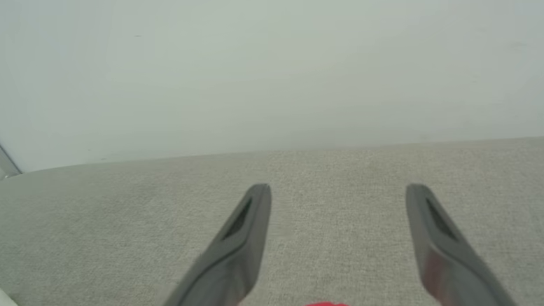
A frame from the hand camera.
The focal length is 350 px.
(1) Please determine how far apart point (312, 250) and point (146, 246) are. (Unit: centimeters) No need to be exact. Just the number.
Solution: 17
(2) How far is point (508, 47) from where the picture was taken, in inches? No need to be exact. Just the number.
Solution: 19
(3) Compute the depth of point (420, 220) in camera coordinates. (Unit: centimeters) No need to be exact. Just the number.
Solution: 8
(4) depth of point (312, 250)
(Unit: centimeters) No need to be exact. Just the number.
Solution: 29
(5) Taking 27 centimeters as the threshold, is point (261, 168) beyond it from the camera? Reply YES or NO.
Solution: YES
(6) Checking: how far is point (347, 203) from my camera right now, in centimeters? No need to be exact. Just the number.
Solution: 34
